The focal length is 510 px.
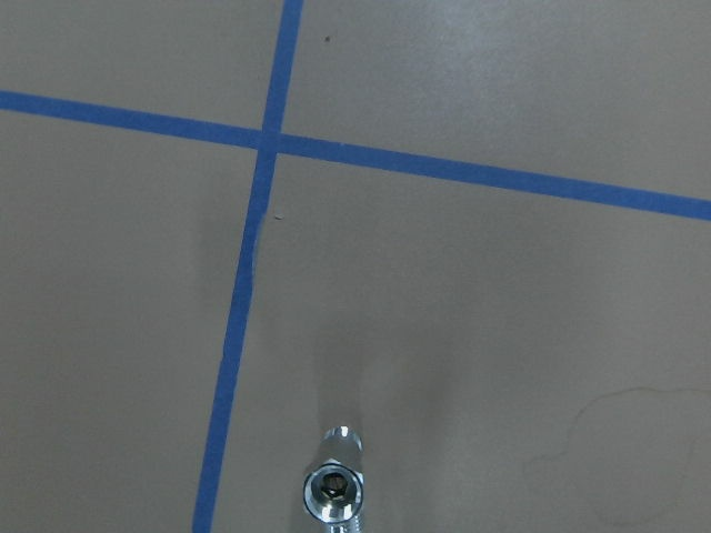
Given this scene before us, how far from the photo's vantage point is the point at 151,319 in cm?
25.7

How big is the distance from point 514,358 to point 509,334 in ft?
0.04

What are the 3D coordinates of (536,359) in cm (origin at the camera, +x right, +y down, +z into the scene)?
(8.9, 4.7, 25.3)

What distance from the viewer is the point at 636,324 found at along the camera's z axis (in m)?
0.25

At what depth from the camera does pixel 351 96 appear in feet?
0.83

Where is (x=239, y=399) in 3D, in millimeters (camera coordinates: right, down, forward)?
(-58, 67, 256)

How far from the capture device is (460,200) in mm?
253

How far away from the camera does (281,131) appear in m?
0.26

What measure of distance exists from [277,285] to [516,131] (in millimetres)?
140

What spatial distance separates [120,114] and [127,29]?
1.70 inches

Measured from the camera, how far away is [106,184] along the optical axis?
0.26 meters

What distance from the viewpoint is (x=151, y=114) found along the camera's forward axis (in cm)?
25.7

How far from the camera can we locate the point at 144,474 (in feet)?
0.84

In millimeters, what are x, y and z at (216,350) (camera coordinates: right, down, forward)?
(-70, 43, 256)

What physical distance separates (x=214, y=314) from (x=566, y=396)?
0.586ft

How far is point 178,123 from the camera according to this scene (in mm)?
256

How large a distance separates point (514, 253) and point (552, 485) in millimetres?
117

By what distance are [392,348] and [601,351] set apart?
103 millimetres
